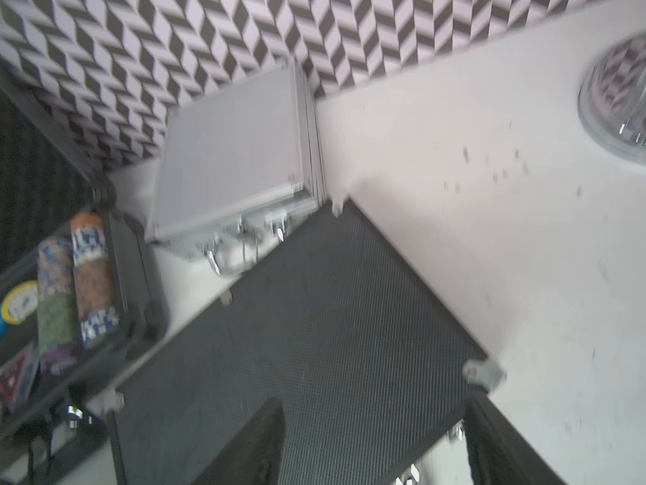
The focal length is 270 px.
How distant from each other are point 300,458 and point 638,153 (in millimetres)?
383

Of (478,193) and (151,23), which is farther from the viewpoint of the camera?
(151,23)

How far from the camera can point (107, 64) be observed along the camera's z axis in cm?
38.5

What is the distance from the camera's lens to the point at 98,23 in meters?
0.348

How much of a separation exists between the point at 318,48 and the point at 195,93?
0.621 feet

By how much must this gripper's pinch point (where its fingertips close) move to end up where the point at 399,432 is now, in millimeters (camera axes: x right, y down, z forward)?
(40, 60, 74)

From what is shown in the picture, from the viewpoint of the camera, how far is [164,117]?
17.88 inches

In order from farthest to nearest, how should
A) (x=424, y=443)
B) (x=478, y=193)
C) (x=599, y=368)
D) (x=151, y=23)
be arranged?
1. (x=151, y=23)
2. (x=478, y=193)
3. (x=599, y=368)
4. (x=424, y=443)

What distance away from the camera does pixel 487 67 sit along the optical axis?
334 millimetres

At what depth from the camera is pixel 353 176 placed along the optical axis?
34.1cm

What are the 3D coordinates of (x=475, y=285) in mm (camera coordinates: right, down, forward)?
(147, 38, 248)

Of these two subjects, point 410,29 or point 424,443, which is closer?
point 424,443

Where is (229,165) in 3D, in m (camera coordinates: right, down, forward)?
(-0.105, -0.081, 0.323)

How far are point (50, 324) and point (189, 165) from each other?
227 millimetres

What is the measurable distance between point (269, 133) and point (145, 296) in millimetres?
240

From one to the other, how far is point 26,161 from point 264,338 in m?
0.450

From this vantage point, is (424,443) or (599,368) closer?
(424,443)

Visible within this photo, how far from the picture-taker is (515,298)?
232mm

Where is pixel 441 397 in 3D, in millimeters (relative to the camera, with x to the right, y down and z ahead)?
(77, 93, 167)

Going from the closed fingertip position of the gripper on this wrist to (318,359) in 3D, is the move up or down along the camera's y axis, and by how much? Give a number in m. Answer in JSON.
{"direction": "down", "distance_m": 0.030}

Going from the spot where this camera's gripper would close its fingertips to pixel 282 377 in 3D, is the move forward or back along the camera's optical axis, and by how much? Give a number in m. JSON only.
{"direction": "forward", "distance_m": 0.118}

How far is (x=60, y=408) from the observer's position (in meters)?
0.319

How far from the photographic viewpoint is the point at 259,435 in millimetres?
80

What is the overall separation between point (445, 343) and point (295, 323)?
116mm

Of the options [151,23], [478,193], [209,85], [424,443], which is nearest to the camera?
[424,443]

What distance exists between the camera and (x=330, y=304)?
218 mm

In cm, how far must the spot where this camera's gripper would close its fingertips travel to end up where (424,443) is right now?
10.7
